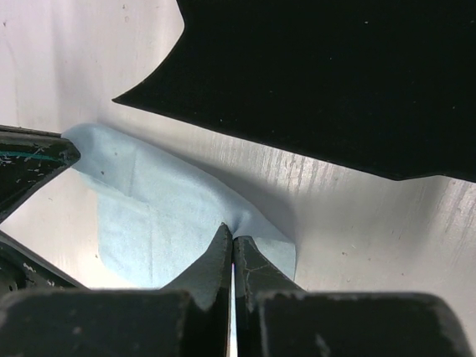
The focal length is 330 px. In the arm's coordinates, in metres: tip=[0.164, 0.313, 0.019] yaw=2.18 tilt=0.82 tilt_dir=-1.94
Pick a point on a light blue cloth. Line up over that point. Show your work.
Light blue cloth: at (162, 209)
Spot straight below the gripper: (245, 224)
Error right in the picture ~ -0.050 m
Error up in the picture ~ 0.001 m
Picture right, in the arm's axes = (cos(yaw), sin(yaw)) = (cos(2.18), sin(2.18)) = (-0.572, 0.820)
Picture up, in the arm's axes = (-sin(yaw), cos(yaw)) = (-0.820, -0.572)
Move = error right * picture right + error up * picture up = -0.050 * (-0.572, 0.820) + 0.001 * (-0.820, -0.572) = (0.028, -0.042) m
Goal = tip + move = (0.164, 0.313) + (0.028, -0.042) = (0.192, 0.271) m
Length of the move = sqrt(0.028**2 + (-0.042)**2) = 0.050 m
Already lined up (within 0.02 m)? 0.050 >= 0.02, so no
